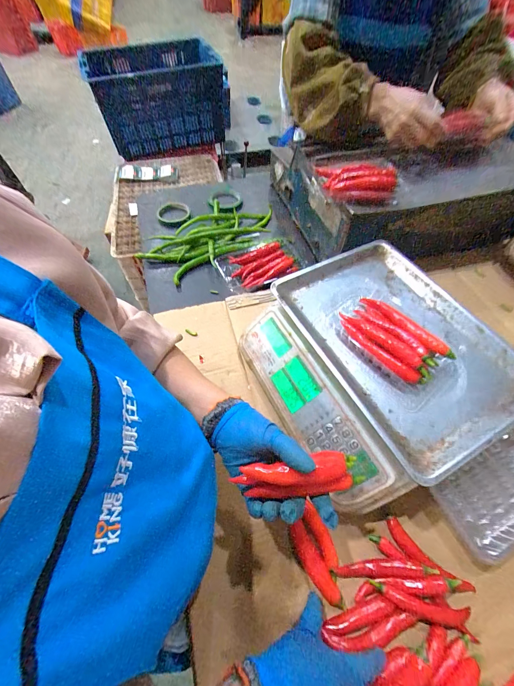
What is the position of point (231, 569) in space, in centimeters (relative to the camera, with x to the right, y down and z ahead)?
(-3.2, 28.8, 35.5)

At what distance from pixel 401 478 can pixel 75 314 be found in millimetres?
384

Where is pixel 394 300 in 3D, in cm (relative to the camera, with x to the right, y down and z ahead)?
(22.6, -7.0, 45.7)

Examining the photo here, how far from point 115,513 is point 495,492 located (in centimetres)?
49.0

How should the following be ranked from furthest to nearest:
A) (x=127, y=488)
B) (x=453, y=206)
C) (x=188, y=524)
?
(x=453, y=206) → (x=188, y=524) → (x=127, y=488)

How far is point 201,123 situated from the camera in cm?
137.1

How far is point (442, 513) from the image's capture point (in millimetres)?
381

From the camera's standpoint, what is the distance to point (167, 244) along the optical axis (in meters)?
0.67

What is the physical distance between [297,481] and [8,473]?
223mm

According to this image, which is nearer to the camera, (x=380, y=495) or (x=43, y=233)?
(x=43, y=233)

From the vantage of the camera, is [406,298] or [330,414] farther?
[406,298]

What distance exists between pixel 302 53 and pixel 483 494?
0.95m

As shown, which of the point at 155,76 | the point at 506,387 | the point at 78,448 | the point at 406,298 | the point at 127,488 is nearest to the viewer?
the point at 78,448

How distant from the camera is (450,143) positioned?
0.57m

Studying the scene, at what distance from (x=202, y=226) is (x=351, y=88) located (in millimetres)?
395

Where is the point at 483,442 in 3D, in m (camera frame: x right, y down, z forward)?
(0.264, 0.115, 0.323)

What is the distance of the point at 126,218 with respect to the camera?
1055 millimetres

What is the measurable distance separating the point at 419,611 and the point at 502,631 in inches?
4.17

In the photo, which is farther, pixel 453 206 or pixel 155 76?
pixel 155 76

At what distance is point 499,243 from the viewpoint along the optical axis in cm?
62.6

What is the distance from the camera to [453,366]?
387mm

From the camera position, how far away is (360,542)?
0.37 m

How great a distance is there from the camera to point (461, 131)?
567mm
